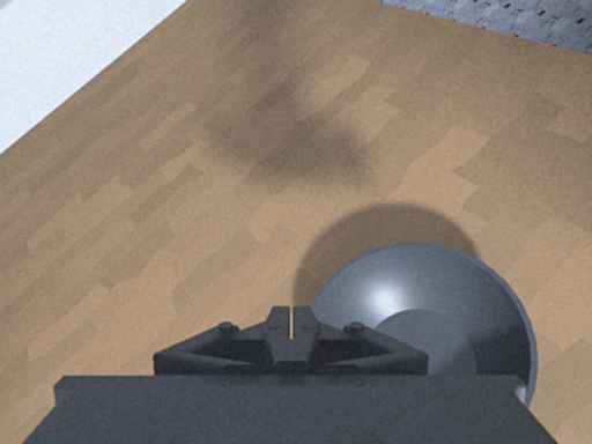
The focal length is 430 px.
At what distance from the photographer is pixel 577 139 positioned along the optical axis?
30.2 cm

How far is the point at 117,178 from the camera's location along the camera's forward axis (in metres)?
0.518

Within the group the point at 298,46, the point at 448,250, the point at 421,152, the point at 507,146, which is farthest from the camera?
the point at 298,46

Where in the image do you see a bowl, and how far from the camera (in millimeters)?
(435, 309), 271 millimeters

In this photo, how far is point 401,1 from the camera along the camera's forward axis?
6.829 ft

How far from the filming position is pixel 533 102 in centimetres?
33.4

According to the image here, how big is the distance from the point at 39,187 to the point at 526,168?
0.588 meters

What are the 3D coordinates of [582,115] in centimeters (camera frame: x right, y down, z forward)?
(20.9, -7.8, 31.1)

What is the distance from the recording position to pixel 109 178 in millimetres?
526

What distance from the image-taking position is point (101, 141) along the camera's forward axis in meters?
0.586

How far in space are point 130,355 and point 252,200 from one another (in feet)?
0.561

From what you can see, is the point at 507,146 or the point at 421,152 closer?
the point at 507,146

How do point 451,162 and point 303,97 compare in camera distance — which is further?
point 303,97

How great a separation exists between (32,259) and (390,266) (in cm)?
42.9

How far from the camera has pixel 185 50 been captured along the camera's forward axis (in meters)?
0.636

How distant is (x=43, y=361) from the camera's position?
397 mm

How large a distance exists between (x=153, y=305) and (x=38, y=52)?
519 millimetres

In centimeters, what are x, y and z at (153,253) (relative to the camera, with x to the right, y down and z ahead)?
(-14.0, 3.1, 41.7)
